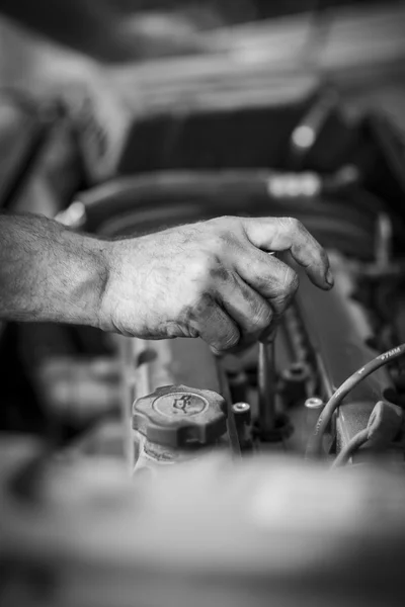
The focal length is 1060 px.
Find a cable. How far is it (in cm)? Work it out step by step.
Pixel: (351, 447)
Edges: (332, 467), (368, 428)
Apparent size = sqrt((368 - 332)**2 + (467 - 428)**2) = 53 px
Actual size ~ 3.2 cm
Distance from the camera = focal length * actual size / apparent size = 1060 * 3.2 / 53 = 64.0 cm
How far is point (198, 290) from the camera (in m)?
0.665
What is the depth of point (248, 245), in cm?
68.8
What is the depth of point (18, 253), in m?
0.734
